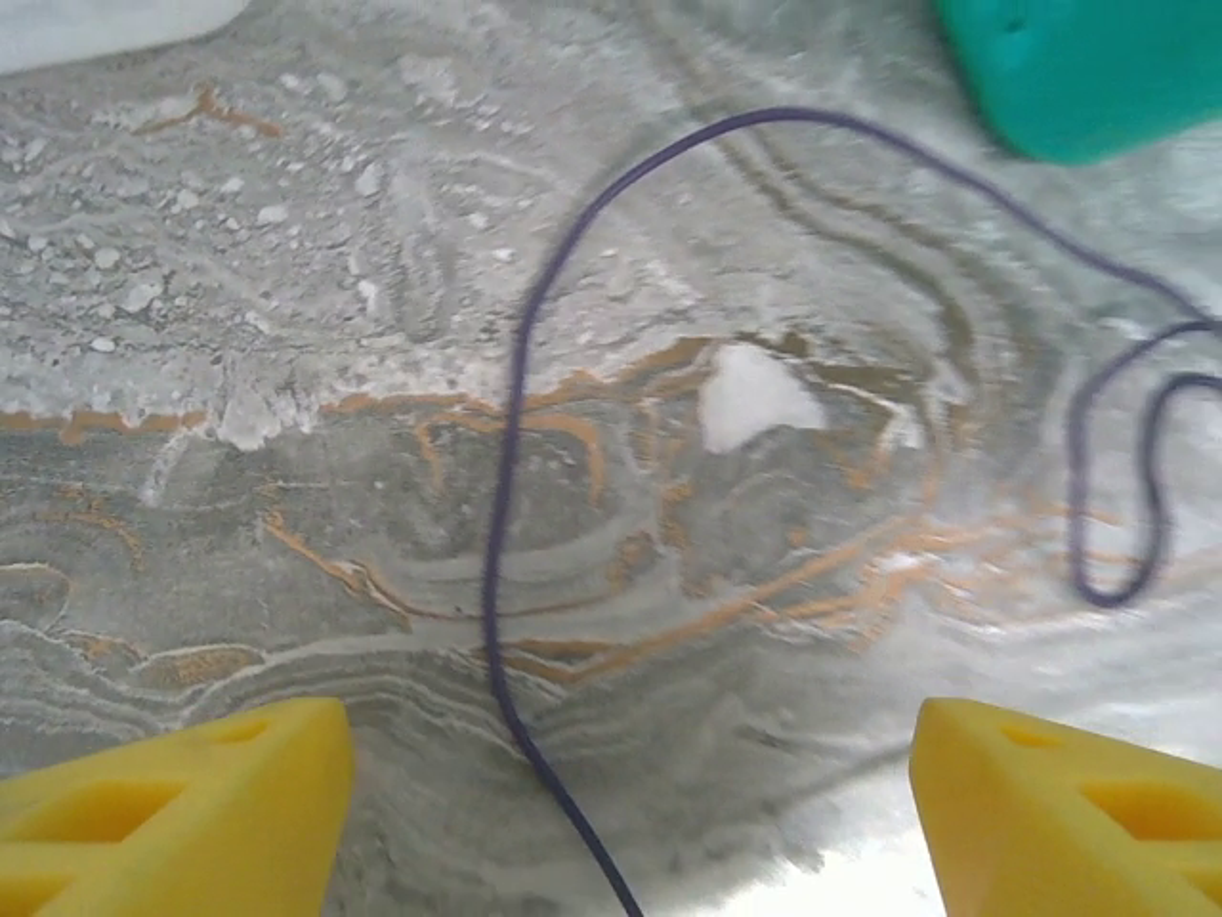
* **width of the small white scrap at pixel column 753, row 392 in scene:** 2 cm
